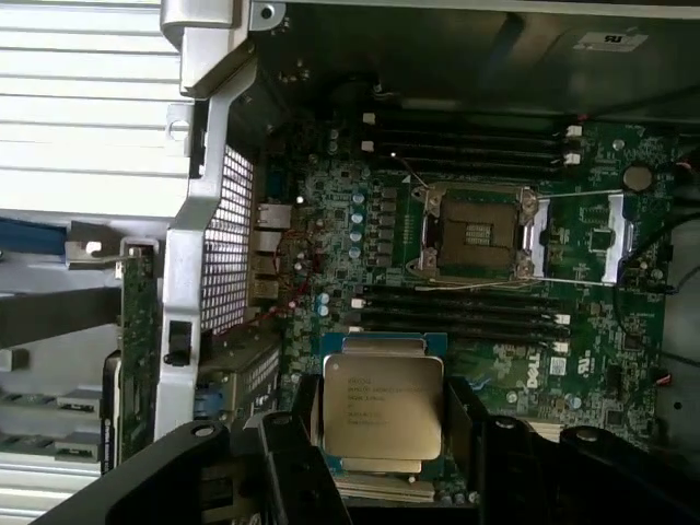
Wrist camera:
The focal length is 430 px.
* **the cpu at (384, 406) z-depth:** 0.13 m
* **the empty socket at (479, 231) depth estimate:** 0.33 m
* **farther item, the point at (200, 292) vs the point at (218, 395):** the point at (218, 395)
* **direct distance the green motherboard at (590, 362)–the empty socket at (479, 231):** 0.13 m
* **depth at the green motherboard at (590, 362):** 0.33 m
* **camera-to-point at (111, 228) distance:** 0.36 m
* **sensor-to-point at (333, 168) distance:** 0.34 m
